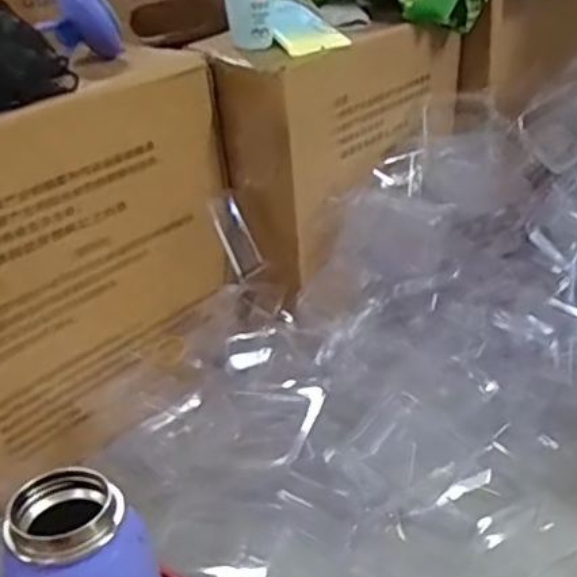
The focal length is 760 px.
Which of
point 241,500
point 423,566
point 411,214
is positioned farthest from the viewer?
point 411,214

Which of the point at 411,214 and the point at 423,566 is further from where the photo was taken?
the point at 411,214

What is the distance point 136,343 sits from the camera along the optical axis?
26.43 inches

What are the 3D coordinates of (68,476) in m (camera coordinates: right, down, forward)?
(-0.118, 0.103, 0.425)

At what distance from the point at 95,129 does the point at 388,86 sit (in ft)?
0.93

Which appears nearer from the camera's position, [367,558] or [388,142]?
[367,558]

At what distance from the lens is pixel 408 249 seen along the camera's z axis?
0.68 meters

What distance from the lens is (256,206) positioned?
712mm

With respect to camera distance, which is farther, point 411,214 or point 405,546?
point 411,214

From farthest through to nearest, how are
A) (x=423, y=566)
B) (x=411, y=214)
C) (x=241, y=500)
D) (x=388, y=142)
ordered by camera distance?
(x=388, y=142), (x=411, y=214), (x=241, y=500), (x=423, y=566)

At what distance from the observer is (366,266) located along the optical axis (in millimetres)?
688

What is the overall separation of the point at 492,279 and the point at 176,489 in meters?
0.33

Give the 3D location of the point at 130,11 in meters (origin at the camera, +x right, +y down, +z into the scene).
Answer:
(-0.153, -0.274, 0.846)

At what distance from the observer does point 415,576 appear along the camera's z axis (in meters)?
0.51

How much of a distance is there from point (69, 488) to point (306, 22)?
1.506 feet

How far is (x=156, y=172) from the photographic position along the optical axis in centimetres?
64.4

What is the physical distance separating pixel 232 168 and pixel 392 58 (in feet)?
0.60

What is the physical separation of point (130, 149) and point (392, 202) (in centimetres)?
21.5

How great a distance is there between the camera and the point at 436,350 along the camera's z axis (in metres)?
0.66

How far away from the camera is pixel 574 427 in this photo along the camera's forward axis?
0.60m

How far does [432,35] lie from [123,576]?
0.59m

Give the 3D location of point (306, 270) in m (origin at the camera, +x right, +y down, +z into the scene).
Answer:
(0.019, -0.015, 0.710)

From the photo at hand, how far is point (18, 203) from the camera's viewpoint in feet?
1.84
